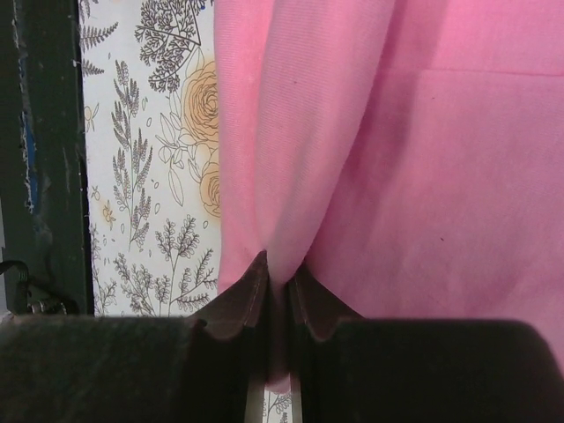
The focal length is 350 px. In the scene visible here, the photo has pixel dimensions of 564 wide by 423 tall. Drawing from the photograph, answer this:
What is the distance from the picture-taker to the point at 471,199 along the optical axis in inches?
4.32

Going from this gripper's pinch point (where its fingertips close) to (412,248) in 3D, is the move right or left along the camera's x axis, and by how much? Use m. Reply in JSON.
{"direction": "right", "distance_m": 0.047}

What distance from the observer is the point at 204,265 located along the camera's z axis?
18.4cm

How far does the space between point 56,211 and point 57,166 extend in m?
0.035

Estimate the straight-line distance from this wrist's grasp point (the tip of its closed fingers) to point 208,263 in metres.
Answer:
0.051

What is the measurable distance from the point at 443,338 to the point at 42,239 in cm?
31.7

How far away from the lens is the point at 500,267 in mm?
108

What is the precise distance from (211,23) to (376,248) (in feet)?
0.409

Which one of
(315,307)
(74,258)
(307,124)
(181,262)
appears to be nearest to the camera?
(315,307)

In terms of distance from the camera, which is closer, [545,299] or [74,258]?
[545,299]

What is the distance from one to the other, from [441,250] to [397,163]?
0.109ft

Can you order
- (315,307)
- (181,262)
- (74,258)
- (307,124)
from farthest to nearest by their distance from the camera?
1. (74,258)
2. (181,262)
3. (307,124)
4. (315,307)

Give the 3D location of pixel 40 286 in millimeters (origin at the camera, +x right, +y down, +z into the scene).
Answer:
(-204, 60, 290)

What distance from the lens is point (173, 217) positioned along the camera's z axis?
19.1cm

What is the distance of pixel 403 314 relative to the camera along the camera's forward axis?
0.417 feet

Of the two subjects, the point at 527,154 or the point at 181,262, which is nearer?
the point at 527,154

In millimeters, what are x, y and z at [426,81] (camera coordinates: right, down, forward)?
(46, -43, 111)

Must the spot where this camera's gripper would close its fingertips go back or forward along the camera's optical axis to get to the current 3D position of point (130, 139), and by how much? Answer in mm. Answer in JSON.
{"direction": "forward", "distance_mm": 50}

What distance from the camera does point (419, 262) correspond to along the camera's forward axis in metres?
0.121

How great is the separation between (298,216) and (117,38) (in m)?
0.158

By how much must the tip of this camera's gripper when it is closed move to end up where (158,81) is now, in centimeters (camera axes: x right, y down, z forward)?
(-6.4, -8.9, 3.1)

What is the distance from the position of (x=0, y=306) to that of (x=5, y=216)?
100mm

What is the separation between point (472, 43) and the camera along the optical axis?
4.04 inches

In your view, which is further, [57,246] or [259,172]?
[57,246]

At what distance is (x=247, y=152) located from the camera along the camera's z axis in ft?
0.450

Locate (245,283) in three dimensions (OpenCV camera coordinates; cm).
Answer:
(-1.1, 2.1, 10.6)

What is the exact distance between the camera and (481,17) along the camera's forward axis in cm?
10.1
